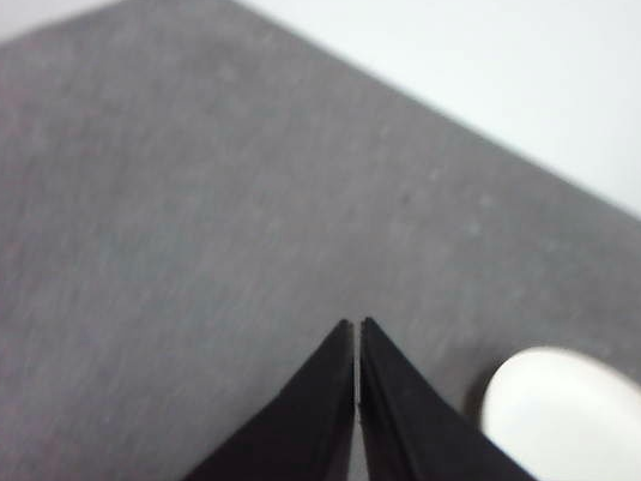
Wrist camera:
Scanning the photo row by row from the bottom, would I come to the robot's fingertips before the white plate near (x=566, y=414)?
no
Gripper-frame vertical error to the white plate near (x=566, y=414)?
7.3 inches down
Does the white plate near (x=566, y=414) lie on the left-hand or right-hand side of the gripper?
right
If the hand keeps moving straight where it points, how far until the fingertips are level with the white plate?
7.3 inches
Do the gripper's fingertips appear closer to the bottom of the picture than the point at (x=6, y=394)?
no
